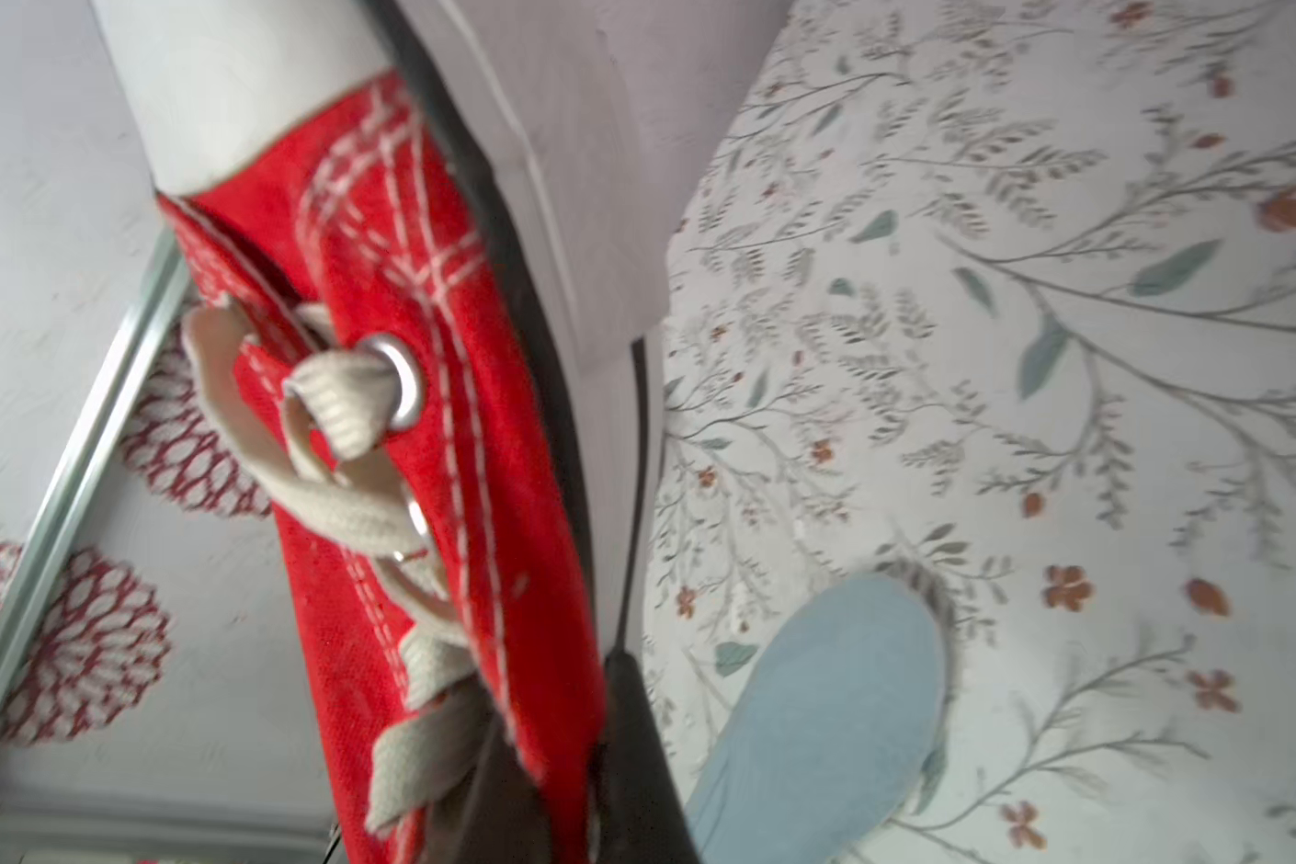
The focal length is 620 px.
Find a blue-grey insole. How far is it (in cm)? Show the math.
Position in the image: (816, 756)
Edges: (736, 703), (907, 792)
Size in the image = sqrt((907 - 736)^2 + (792 - 703)^2) = 193 px
Actual size: about 8.9 cm
Distance = focal length * actual size / size in the image = 620 * 8.9 / 193 = 28.6 cm
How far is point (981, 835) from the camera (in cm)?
23.0
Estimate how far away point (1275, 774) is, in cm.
17.9
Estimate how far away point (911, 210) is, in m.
0.367
